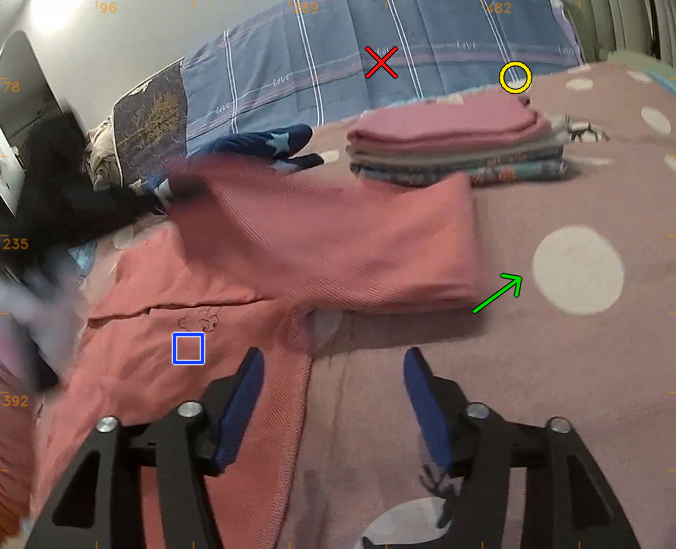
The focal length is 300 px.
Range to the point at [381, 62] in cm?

71.2 cm

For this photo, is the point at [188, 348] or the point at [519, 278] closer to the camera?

the point at [519, 278]

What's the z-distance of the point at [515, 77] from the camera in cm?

61.5 cm

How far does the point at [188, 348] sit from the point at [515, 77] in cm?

100.4 cm

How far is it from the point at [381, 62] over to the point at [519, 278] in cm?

83.8 cm

